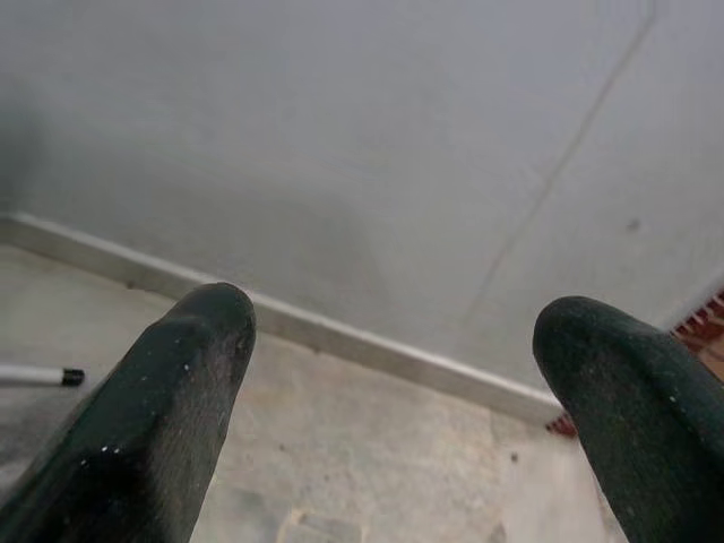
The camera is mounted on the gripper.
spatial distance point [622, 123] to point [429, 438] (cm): 60.1
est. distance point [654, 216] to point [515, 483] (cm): 53.0
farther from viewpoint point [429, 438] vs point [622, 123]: point [429, 438]
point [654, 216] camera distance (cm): 61.0
